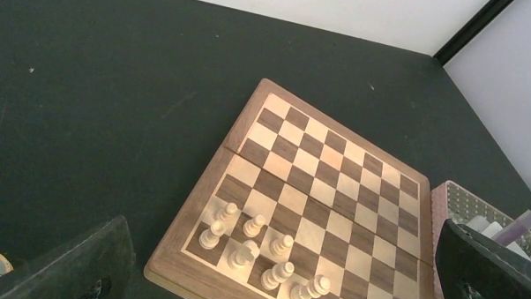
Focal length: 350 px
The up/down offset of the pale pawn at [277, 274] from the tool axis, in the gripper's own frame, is 16.9 cm down.
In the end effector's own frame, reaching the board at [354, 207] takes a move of 7.8 cm right, 19.4 cm down and 25.3 cm forward.
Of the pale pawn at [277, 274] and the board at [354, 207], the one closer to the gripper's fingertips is the pale pawn.
